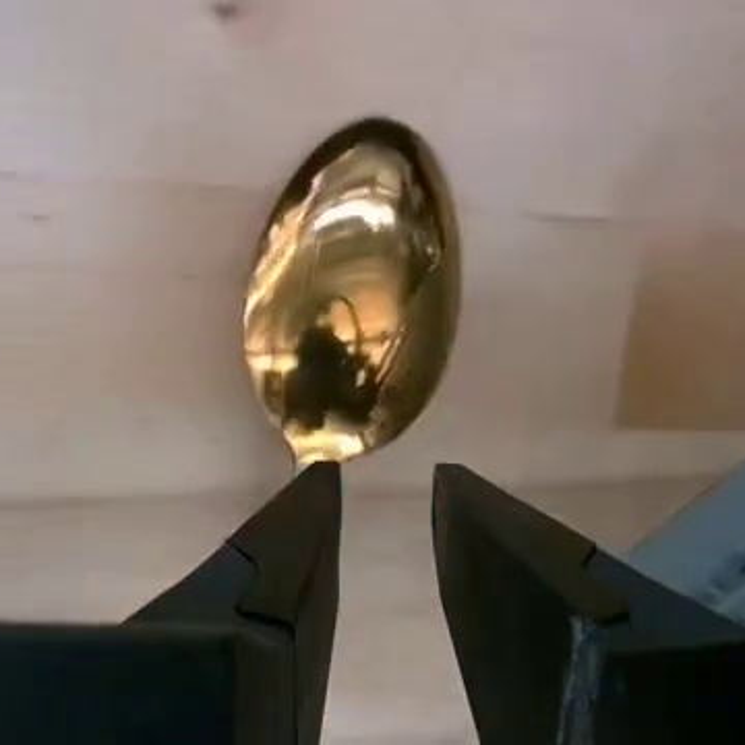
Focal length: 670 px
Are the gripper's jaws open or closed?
Open

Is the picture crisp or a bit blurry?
A bit blurry

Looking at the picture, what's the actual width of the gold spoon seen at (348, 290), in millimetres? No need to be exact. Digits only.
43

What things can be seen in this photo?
A shiny gold spoon on a pale wooden surface, two dark gripper jaws, a tan patch at the right and part of a light blue item at the lower right.

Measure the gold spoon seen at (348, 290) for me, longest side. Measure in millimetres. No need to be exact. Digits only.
65

